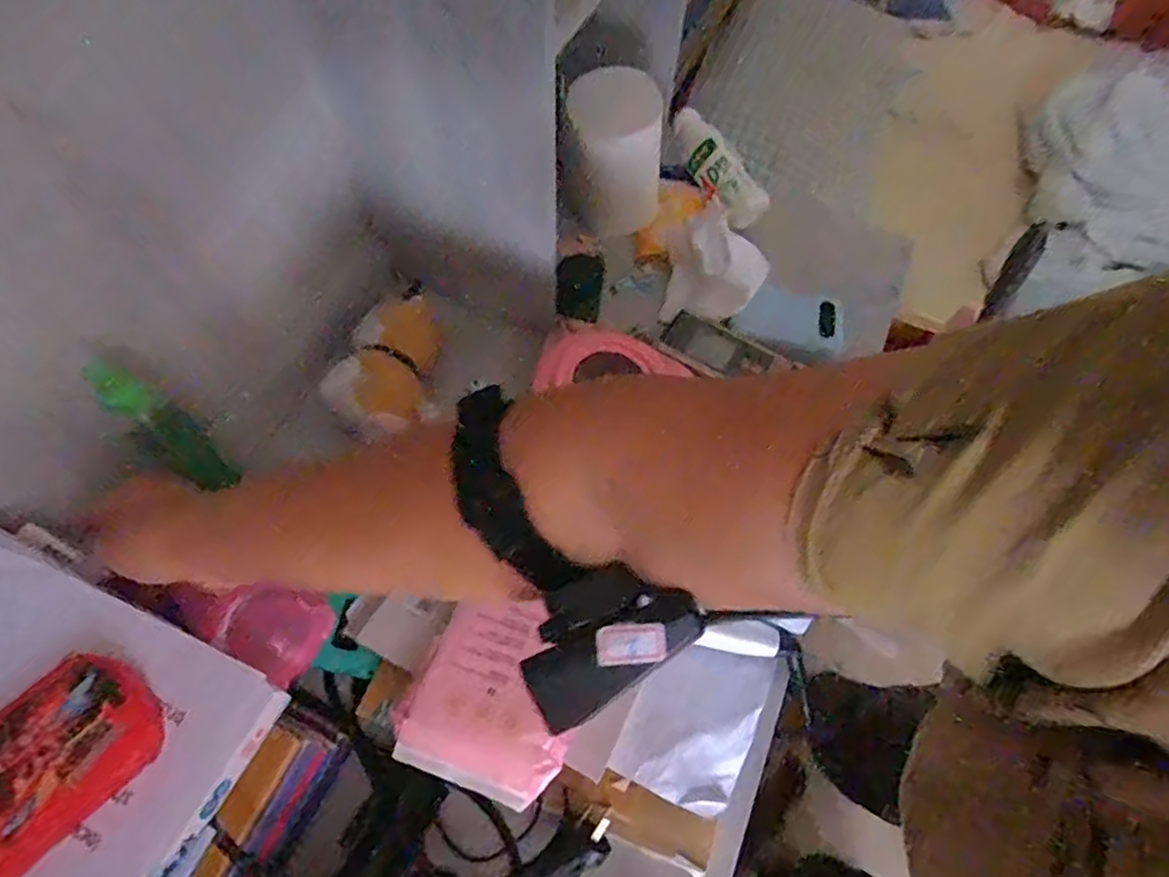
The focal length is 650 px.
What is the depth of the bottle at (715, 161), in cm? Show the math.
Opposite edges: (675, 115), (757, 219)
True span: about 14.5 cm
Apparent span = sqrt((757 - 675)^2 + (219 - 115)^2) = 132 px
Distance from the camera = focal length * true span / apparent span = 650 * 14.5 / 132 = 71.4 cm
